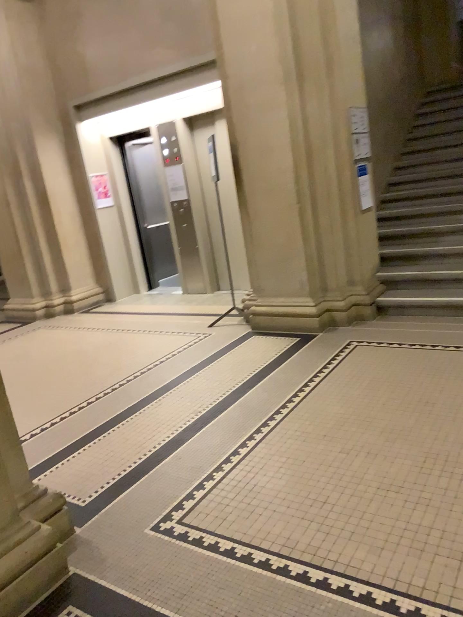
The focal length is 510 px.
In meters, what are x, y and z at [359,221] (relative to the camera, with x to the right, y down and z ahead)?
(1.15, -0.78, 4.61)

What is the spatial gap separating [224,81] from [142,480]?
3470 millimetres

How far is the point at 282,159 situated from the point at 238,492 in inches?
112

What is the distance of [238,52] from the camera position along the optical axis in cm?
423

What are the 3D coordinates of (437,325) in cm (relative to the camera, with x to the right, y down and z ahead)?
(165, 14, 411)

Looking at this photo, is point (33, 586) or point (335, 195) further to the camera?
point (335, 195)

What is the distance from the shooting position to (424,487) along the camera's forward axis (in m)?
2.22

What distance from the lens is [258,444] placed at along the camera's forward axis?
280 cm

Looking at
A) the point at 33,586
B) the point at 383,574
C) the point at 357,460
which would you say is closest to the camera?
the point at 383,574

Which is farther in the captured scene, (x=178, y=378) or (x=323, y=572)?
(x=178, y=378)

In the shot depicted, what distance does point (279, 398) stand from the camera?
331 centimetres

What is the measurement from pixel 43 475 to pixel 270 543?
55.6 inches

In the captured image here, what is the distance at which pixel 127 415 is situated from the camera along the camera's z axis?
3.43m

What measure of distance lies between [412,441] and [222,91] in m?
3.50

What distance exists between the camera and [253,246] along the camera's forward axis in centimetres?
473

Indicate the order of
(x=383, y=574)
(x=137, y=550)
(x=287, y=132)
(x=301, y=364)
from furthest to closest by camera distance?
(x=287, y=132), (x=301, y=364), (x=137, y=550), (x=383, y=574)

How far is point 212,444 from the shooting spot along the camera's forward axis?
287 centimetres

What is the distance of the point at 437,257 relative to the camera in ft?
16.1

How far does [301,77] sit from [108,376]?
9.61ft

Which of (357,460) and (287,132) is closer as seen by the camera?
(357,460)

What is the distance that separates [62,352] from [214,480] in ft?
9.71

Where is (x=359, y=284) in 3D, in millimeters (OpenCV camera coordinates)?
(1174, -218, 4699)

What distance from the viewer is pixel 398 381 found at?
3.28 m
